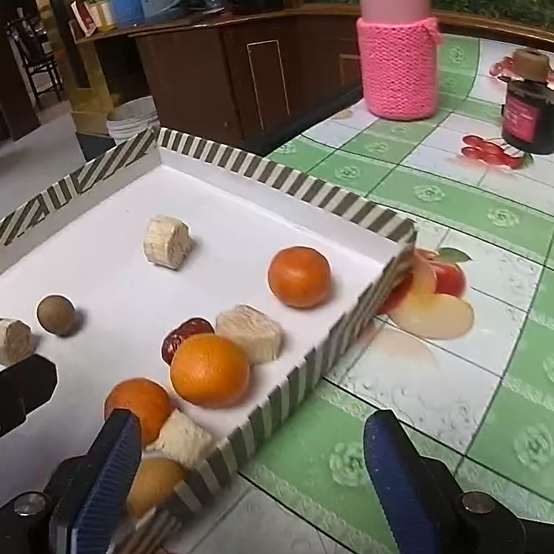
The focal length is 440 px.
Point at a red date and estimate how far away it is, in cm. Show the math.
Position in the image: (180, 335)
Opposite edges: (160, 355), (208, 320)
Apparent size = √((208 - 160)² + (355 - 320)²) = 59 px
True size ≈ 2.8 cm
Distance from the camera = focal length × true size / apparent size = 440 × 2.8 / 59 = 20.9 cm
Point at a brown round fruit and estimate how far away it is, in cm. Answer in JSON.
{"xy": [57, 315], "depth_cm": 22.5}
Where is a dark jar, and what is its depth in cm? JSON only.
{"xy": [533, 112], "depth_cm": 29.7}
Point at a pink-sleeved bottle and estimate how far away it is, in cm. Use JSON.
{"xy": [398, 41], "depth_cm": 32.7}
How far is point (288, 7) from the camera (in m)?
1.144
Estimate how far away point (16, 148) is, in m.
2.905
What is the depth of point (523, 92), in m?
0.296
